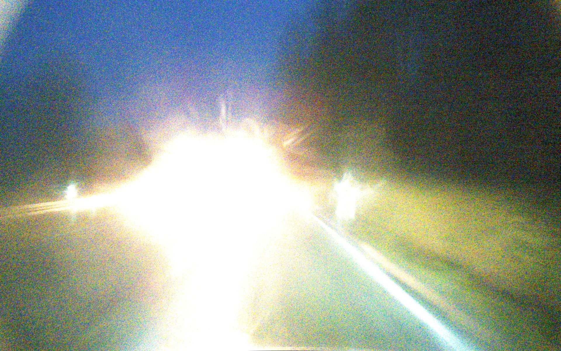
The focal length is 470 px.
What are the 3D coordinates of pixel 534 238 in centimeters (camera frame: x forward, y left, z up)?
(753, -399, -100)

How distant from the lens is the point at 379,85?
31071 mm

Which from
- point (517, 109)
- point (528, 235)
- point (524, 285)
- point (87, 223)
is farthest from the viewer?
point (87, 223)

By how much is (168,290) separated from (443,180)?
12844 millimetres

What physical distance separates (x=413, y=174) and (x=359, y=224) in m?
8.98

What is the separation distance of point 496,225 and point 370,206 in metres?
8.72

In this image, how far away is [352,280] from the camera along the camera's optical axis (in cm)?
719

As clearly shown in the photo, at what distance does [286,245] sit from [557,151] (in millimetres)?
6503

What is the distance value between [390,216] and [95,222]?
9.53m

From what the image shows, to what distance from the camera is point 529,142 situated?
11.6 m

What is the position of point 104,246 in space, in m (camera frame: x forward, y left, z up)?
(10.04, 3.84, -1.49)

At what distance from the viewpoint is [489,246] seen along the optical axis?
820 cm

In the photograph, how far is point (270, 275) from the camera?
7.22 metres

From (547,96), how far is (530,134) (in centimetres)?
95

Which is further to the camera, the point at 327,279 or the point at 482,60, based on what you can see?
the point at 482,60

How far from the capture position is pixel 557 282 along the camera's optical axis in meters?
5.91

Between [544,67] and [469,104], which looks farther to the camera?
[469,104]

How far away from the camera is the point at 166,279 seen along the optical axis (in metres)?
6.88

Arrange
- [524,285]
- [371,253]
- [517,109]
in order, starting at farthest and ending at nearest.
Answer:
[517,109] > [371,253] > [524,285]

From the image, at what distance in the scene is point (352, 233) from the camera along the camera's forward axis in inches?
479

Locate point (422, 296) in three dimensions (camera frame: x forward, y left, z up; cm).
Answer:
(628, -183, -156)

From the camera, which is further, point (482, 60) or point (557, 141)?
point (482, 60)

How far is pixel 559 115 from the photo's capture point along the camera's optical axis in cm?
1050
